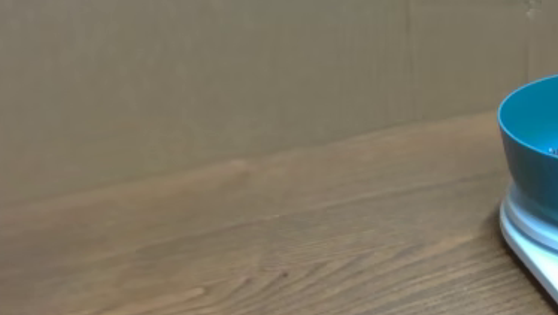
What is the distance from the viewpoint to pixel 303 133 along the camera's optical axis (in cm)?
62.1

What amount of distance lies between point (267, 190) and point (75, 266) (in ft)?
0.662

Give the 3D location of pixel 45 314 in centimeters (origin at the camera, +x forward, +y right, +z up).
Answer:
(41.5, -19.4, -13.2)

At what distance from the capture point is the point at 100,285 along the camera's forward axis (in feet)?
1.430

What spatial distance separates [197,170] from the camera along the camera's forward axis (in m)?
0.622

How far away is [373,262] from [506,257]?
102mm

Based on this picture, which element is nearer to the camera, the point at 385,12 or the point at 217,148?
the point at 385,12

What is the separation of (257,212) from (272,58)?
194 mm

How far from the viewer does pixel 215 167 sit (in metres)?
0.616

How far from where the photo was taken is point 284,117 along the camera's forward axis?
2.009ft

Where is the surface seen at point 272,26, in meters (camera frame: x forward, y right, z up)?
(0.570, -0.006, 0.148)

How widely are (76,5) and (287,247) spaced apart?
1.168ft

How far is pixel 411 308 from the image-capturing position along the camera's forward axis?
324 mm

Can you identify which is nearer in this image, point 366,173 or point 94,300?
point 94,300

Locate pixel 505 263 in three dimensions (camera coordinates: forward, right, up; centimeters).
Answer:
(34.2, 16.9, -7.9)

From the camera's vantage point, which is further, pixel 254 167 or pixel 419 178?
pixel 254 167

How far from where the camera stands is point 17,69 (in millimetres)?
587

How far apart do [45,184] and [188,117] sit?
0.206 meters

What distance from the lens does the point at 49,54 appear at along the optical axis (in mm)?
581

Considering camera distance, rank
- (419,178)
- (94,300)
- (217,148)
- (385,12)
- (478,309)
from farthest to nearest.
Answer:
(217,148) > (385,12) > (419,178) > (94,300) > (478,309)

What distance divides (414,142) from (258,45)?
0.213 meters

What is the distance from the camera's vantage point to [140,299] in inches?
15.90

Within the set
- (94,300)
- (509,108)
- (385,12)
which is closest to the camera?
(509,108)
